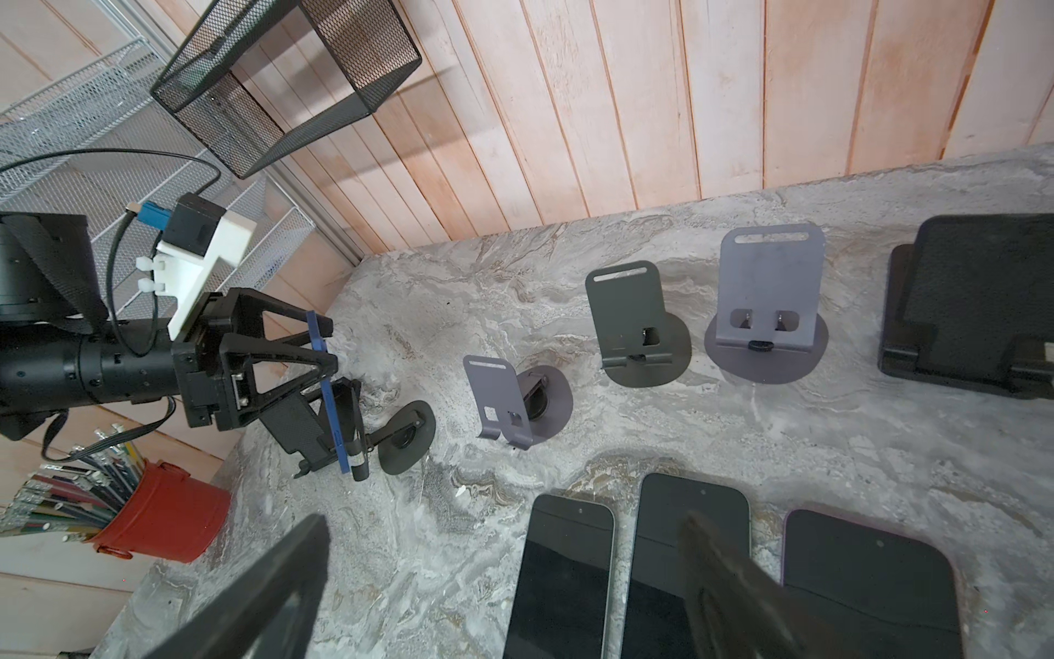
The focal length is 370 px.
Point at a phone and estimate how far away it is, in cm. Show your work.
Position in the image: (558, 623)
Edge pixels: (519, 574), (607, 591)
Size in the image = sqrt((607 - 519)^2 + (591 - 574)^2) = 90 px
True size ≈ 7.0 cm
Distance from the camera = focal length * true size / size in the image = 370 * 7.0 / 90 = 28.8 cm
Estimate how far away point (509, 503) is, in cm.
34.1
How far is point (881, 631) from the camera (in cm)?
19.5
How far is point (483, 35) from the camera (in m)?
0.43
